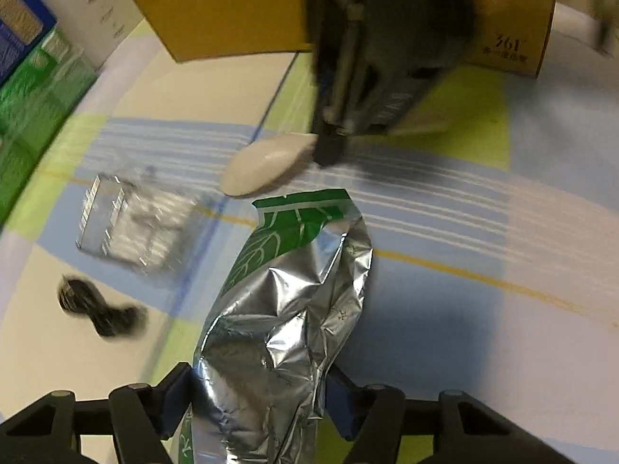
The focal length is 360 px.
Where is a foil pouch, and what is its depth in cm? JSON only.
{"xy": [288, 306], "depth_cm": 12.5}
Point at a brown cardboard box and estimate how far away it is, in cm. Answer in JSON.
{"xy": [198, 18], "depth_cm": 24.0}
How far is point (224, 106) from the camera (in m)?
0.254
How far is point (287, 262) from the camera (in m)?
0.130
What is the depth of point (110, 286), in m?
0.228
